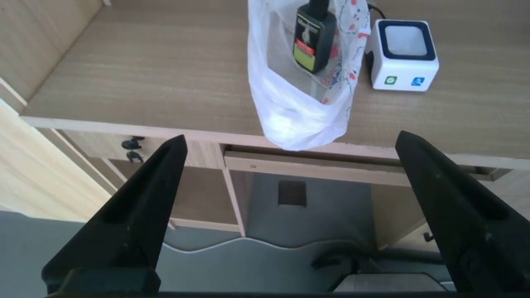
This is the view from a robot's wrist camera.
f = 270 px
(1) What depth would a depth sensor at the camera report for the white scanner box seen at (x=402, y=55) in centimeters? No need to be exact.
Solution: Estimated at 43cm.
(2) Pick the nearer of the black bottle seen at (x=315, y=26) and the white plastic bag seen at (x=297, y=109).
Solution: Closer: the white plastic bag
